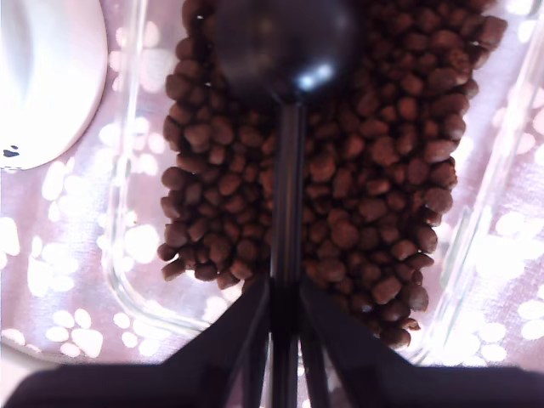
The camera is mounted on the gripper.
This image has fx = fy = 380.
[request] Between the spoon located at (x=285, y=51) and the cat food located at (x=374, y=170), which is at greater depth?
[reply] the cat food
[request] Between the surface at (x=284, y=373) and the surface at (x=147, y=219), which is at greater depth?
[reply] the surface at (x=147, y=219)
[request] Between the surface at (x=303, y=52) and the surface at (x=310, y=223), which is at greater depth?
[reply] the surface at (x=310, y=223)
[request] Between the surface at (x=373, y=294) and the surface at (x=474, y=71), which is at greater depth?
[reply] the surface at (x=474, y=71)
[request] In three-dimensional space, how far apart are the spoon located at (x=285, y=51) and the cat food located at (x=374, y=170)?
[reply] roughly 5 centimeters
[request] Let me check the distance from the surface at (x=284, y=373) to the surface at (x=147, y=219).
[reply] roughly 11 centimeters
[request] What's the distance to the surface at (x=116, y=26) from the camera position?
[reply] roughly 18 centimeters
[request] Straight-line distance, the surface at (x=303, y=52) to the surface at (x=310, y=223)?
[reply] roughly 6 centimeters
